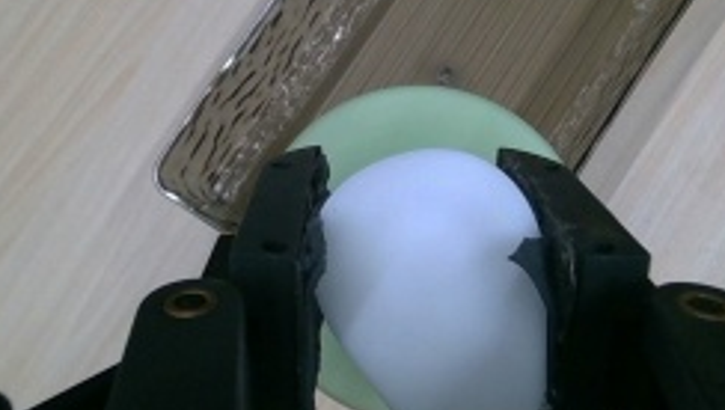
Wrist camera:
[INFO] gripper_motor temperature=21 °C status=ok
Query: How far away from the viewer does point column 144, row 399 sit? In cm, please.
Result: About 5.8 centimetres
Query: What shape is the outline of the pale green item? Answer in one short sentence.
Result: The pale green item has a round outline.
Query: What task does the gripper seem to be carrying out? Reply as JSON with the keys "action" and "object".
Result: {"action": "gripping", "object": "smooth white rounded item"}
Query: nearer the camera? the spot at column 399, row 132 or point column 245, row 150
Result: The spot at column 399, row 132
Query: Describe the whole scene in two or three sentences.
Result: A black two-jawed gripper is closed around a smooth white object with a rounded end. Behind it is a round pale green item, and beyond that a shiny tray-like container with a textured rim. The background is a light surface with a wood-grain look.
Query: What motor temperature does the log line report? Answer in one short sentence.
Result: The log line reports a motor temperature of 21 °C.
